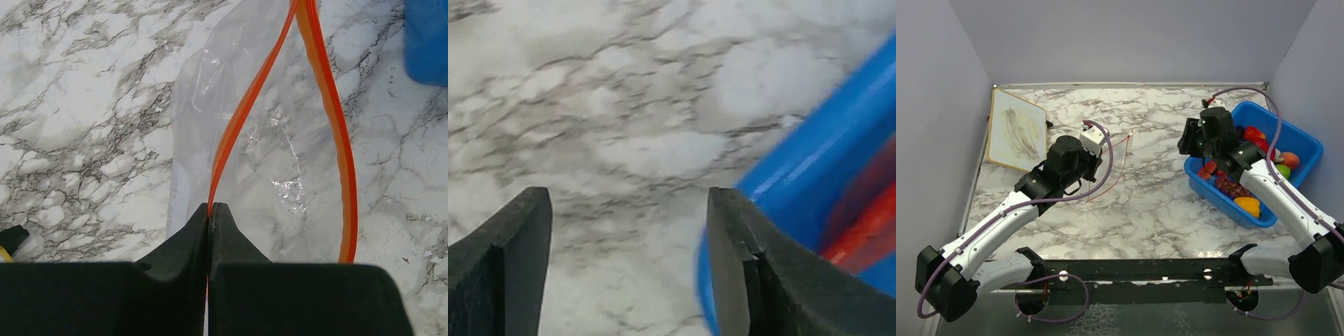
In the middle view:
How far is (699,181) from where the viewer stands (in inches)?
13.49

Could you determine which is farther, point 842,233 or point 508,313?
point 842,233

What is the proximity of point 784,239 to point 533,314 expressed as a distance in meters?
0.06

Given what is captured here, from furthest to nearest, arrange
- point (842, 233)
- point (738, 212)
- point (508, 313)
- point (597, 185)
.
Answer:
point (597, 185), point (842, 233), point (738, 212), point (508, 313)

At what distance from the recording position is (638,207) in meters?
0.35

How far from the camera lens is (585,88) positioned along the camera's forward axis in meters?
0.35

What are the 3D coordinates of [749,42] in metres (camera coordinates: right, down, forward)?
(0.043, -0.070, 0.332)

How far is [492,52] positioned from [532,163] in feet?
0.24

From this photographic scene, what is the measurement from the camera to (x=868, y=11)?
0.32m

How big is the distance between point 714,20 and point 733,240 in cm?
24.7

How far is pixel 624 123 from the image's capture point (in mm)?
350

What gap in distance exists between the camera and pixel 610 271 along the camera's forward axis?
0.36m

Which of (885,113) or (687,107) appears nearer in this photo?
(885,113)

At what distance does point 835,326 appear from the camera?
67 millimetres

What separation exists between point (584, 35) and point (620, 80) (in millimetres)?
35

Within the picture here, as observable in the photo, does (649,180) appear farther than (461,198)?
No

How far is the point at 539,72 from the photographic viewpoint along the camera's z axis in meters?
0.36

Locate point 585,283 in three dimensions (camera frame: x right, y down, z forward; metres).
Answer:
(-0.051, 0.068, 0.361)

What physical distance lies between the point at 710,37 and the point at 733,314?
0.25 metres

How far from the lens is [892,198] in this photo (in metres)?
0.26

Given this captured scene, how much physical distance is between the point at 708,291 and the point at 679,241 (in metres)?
0.13

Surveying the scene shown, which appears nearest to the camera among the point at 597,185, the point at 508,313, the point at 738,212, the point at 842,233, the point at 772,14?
the point at 508,313

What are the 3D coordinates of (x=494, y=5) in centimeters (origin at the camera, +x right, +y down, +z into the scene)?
(-10.9, -10.0, 36.4)
